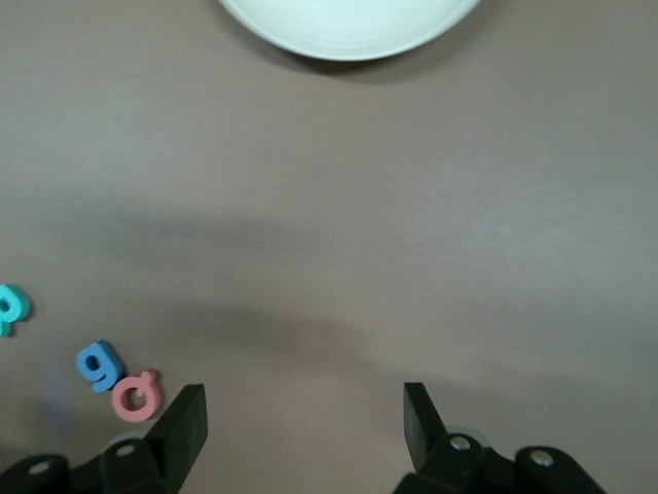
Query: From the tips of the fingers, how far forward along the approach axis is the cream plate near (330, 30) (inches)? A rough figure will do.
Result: 5
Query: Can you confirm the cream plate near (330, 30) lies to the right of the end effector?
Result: yes
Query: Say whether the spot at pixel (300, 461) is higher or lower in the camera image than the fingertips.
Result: lower
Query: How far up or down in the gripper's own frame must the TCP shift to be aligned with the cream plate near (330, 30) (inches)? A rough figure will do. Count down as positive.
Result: -8
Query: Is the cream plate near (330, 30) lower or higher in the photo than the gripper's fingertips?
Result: higher
